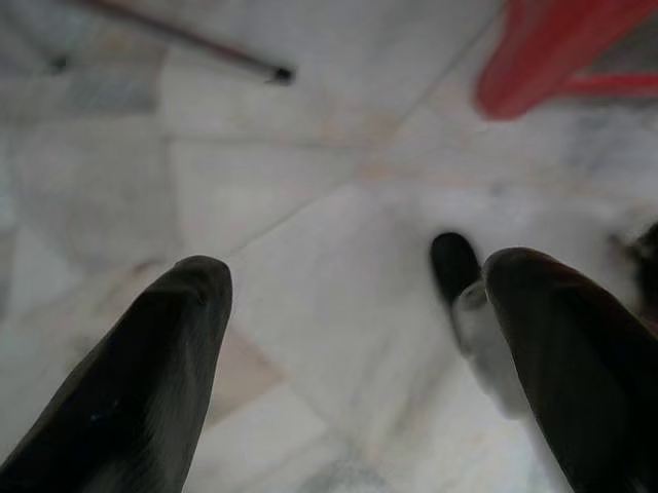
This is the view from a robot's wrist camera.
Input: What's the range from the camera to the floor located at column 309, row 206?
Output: 63.2 cm.
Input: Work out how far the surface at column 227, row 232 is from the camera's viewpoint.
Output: 65.6 cm.
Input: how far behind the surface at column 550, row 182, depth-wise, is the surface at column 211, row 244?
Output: 9.2 cm.
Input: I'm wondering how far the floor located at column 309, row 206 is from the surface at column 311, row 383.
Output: 27.3 cm.
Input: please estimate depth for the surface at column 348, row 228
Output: 62.4 cm.
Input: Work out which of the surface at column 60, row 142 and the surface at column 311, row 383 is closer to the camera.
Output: The surface at column 311, row 383.
